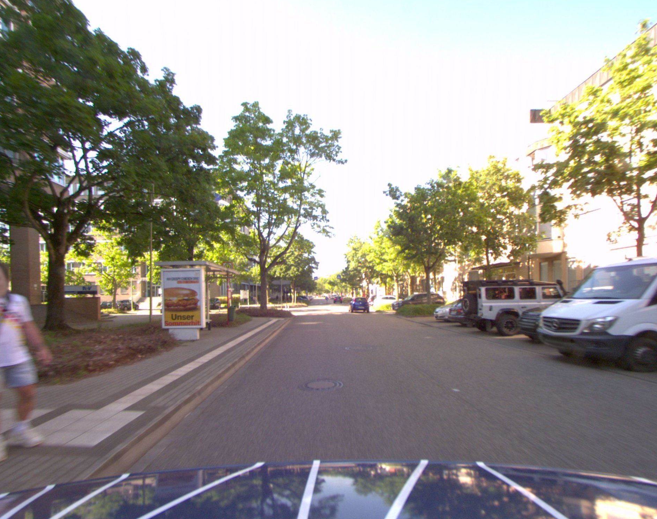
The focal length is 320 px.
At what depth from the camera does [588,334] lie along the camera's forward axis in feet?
21.3

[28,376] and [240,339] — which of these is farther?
[240,339]

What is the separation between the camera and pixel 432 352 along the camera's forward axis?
9043mm

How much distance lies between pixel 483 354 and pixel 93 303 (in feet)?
67.0

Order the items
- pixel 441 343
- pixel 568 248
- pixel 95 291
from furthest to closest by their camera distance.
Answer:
pixel 568 248 → pixel 95 291 → pixel 441 343

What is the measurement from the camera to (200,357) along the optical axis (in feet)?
25.3

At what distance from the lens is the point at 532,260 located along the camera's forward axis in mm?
27906

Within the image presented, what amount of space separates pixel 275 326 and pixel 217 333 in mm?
3908

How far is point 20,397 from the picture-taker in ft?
8.42

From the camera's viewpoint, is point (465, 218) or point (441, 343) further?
point (465, 218)

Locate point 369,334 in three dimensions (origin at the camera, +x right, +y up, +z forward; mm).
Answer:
(1713, -3202, 13321)

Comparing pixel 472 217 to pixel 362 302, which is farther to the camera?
pixel 362 302

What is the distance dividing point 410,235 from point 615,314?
16.1 meters

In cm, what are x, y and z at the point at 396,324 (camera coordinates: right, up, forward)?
(380, -369, 1774)

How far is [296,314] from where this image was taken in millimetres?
27490

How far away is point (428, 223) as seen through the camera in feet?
70.3

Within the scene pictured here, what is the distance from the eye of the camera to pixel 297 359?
27.3ft

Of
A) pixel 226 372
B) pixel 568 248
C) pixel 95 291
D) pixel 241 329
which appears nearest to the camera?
pixel 226 372

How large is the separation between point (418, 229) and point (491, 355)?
13526 millimetres

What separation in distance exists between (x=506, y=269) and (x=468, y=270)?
23.0 ft

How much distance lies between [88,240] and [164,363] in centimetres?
1220

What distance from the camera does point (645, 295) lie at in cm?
642

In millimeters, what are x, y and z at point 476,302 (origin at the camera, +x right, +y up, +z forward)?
(5493, -1629, 11956)
